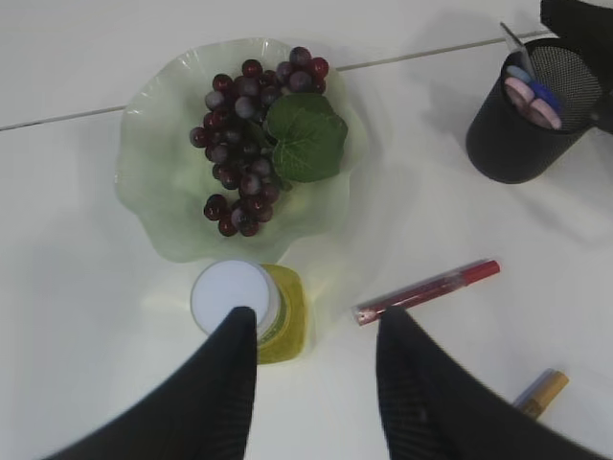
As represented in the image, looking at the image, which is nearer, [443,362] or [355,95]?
[443,362]

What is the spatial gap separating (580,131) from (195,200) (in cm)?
32.6

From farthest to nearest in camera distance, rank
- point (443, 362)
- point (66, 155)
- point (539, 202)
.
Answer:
point (66, 155) > point (539, 202) > point (443, 362)

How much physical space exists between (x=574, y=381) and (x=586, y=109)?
0.221 metres

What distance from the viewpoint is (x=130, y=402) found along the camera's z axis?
1.316 ft

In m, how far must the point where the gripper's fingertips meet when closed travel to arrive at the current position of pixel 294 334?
0.169

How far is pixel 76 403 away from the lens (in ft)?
1.321

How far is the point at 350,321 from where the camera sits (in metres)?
0.412

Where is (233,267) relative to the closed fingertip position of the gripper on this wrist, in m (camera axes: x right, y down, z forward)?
(-0.037, -0.006, 0.103)

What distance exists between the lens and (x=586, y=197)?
0.435 meters

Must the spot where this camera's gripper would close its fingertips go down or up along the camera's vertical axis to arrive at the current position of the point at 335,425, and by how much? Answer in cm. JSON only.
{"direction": "down", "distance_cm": 14.0}

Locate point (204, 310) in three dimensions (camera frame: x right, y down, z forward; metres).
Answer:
(-0.047, 0.044, 0.219)

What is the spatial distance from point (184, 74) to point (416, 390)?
418 mm

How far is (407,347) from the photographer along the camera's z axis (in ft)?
0.310

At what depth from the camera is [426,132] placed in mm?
464

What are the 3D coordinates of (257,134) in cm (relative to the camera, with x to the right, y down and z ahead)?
(-4.3, -7.0, 41.1)

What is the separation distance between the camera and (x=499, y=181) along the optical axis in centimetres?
44.2

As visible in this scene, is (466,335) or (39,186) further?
(39,186)

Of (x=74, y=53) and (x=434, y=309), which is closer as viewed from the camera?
(x=434, y=309)

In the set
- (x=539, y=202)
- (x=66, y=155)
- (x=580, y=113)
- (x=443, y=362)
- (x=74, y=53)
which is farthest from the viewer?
(x=74, y=53)

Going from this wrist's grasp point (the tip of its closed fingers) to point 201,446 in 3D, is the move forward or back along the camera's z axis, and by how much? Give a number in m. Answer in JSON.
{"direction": "back", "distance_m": 0.054}

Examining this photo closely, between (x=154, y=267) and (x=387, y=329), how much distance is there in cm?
36.8

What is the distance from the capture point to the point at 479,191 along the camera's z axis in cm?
44.3

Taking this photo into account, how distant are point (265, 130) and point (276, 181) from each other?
4.8cm

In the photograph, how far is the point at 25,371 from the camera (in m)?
0.413

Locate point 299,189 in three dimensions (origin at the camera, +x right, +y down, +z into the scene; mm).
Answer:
(-7, -24, 445)

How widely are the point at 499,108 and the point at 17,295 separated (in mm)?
448
